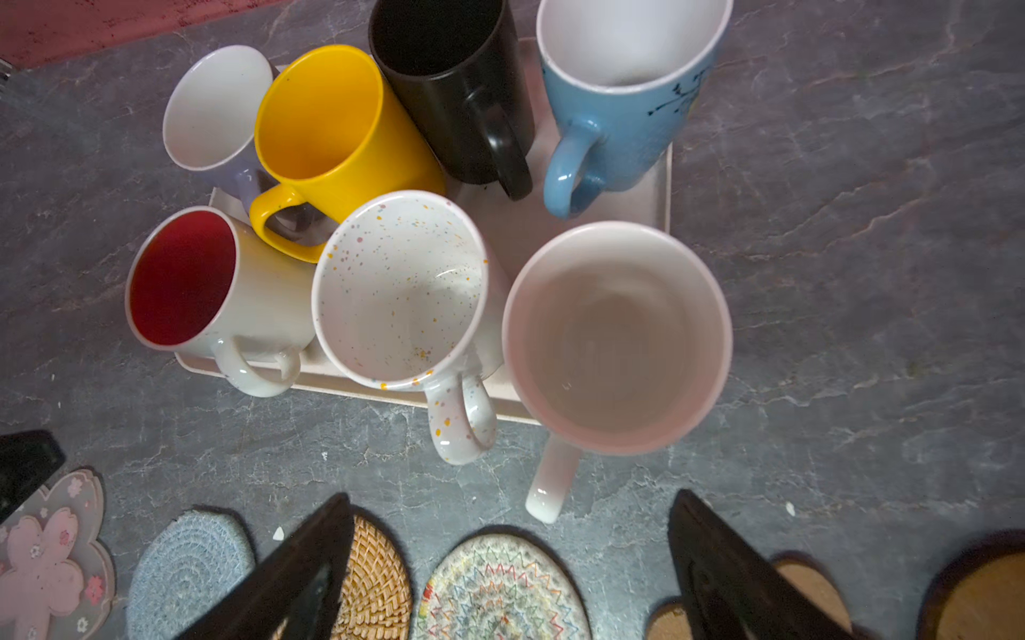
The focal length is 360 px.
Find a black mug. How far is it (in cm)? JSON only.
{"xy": [478, 76], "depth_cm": 18.9}
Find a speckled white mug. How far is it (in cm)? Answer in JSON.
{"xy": [411, 283], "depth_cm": 24.8}
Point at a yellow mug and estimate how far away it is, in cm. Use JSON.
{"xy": [318, 134], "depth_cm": 23.2}
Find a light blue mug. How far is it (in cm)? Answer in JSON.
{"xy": [628, 54], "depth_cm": 20.9}
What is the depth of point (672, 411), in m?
0.137
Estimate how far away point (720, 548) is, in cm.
7.2
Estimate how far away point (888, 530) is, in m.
0.185
